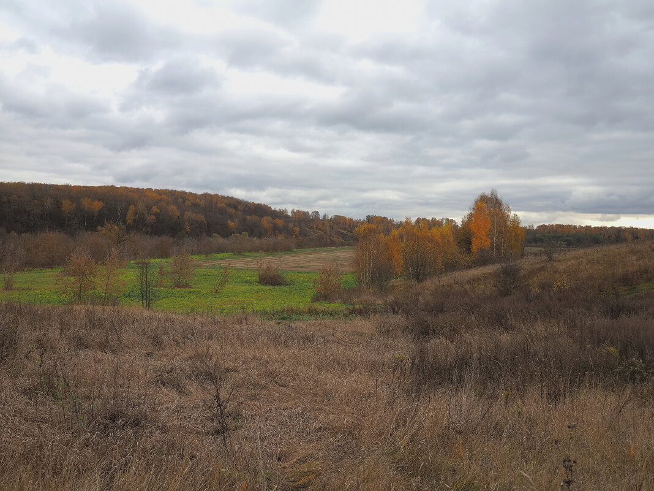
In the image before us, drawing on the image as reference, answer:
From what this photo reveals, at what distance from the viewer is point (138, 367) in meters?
7.46

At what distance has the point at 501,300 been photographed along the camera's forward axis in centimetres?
1894

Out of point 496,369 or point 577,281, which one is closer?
point 496,369

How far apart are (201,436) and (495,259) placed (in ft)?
156

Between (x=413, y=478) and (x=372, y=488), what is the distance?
0.54 metres

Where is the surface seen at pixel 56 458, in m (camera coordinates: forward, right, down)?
(3.65, -2.64, 2.08)

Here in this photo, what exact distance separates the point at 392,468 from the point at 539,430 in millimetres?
2308

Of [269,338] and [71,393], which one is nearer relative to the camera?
[71,393]

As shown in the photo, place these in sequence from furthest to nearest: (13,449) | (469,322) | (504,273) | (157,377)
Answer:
(504,273)
(469,322)
(157,377)
(13,449)

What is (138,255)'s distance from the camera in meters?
63.5

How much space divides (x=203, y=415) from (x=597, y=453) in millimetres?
4848

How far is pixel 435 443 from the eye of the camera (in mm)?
4297

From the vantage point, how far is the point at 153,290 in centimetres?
3341

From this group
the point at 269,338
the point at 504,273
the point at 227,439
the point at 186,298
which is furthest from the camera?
the point at 186,298

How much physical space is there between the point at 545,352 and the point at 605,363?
43.5 inches

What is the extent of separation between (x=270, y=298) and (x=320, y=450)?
32536mm

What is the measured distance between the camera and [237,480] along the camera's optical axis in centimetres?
347

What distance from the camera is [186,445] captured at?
164 inches

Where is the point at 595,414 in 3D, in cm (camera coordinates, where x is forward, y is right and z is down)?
(521, 374, 236)

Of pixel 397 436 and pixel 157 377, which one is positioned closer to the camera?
pixel 397 436

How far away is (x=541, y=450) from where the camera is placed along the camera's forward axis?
14.1ft

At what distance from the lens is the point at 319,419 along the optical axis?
5.29 m

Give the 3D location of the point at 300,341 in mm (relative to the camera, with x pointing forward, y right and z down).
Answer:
(11016, -785, 2833)
